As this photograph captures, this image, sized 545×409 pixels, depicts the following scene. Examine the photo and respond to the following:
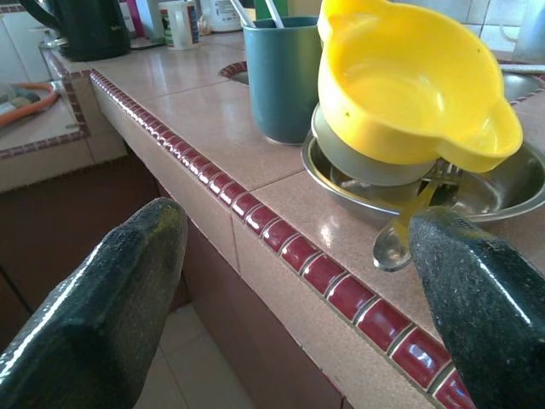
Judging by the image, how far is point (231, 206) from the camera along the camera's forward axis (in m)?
0.241

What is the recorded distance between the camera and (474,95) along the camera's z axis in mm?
209

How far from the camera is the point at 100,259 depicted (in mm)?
64

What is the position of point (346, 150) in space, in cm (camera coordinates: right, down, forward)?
(4.6, -3.0, 21.8)

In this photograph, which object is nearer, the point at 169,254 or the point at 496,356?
the point at 496,356

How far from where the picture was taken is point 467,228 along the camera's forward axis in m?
0.079

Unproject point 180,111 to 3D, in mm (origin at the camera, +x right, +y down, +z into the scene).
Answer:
(-113, -105, 414)

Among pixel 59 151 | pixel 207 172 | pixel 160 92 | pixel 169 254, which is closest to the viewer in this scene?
pixel 169 254

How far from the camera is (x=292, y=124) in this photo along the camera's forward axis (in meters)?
0.291

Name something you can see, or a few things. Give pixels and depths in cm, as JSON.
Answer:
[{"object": "spoon", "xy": [400, 239], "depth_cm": 12.7}]

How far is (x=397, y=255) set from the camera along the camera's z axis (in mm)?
124

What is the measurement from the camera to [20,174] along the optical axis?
0.641 meters

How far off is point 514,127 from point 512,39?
0.505 metres

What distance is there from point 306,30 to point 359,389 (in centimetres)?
22.7

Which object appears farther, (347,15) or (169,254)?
(347,15)

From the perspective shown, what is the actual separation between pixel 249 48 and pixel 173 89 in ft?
0.858

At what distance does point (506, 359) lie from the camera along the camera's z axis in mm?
61
